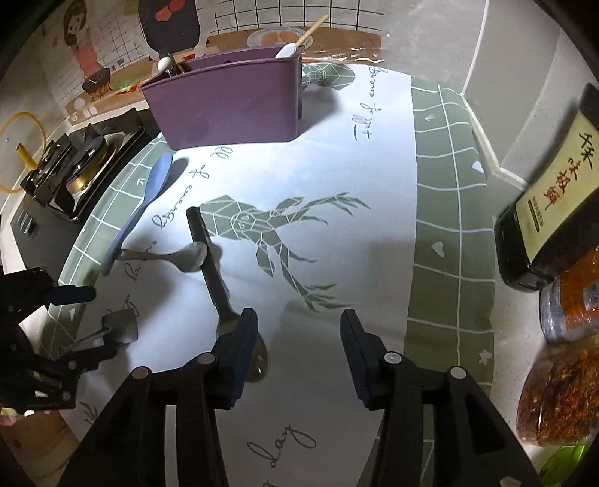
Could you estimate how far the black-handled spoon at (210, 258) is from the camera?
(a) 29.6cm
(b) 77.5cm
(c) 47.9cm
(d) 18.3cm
d
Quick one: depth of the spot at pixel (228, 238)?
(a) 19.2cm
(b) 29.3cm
a
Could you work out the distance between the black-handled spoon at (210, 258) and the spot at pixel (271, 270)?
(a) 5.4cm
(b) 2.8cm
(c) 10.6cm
a
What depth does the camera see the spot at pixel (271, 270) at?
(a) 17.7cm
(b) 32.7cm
a
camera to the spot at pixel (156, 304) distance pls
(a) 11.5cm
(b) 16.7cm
b
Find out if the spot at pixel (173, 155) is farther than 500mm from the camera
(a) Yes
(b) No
b
